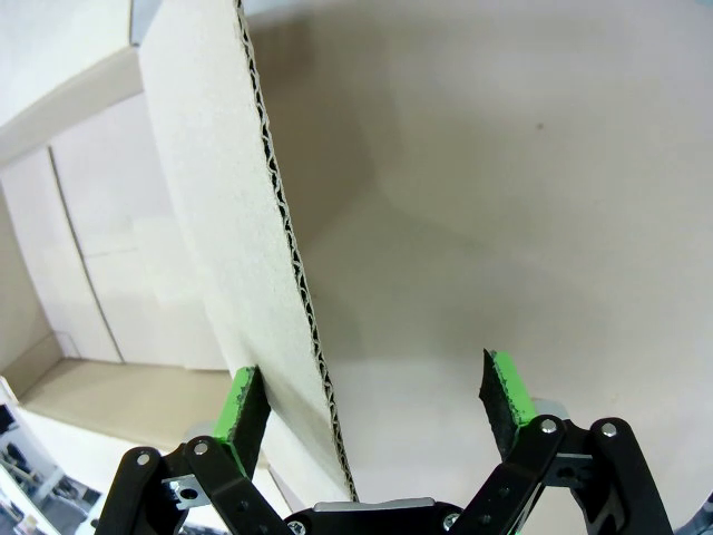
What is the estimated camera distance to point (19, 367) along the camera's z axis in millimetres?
339

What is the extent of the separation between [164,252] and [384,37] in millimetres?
230

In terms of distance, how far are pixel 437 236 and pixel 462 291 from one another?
0.043 m

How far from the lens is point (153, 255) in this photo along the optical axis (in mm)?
307

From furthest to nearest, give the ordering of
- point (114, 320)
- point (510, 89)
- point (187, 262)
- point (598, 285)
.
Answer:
point (114, 320) → point (187, 262) → point (598, 285) → point (510, 89)

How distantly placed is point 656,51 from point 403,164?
188 mm

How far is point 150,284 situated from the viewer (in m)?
0.322

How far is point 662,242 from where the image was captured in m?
0.223

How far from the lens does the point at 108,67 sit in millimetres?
151

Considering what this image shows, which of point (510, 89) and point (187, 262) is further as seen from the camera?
point (187, 262)

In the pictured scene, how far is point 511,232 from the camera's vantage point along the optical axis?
248 mm

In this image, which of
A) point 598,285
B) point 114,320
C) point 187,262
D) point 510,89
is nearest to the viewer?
point 510,89

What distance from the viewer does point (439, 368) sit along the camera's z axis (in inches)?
11.88

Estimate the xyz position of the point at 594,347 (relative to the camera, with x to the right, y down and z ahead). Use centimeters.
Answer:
(17.8, 5.3, 26.7)

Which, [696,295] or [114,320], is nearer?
[696,295]

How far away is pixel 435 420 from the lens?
1.066ft

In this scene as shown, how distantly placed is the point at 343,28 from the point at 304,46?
27mm

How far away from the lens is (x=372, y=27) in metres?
0.213

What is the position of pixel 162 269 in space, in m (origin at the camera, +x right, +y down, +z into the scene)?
(-0.162, -0.006, 0.311)

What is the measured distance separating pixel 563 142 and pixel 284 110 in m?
0.177

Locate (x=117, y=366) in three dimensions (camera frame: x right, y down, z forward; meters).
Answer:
(-0.258, 0.096, 0.378)

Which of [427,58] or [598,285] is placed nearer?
[427,58]

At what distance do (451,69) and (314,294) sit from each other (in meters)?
0.181
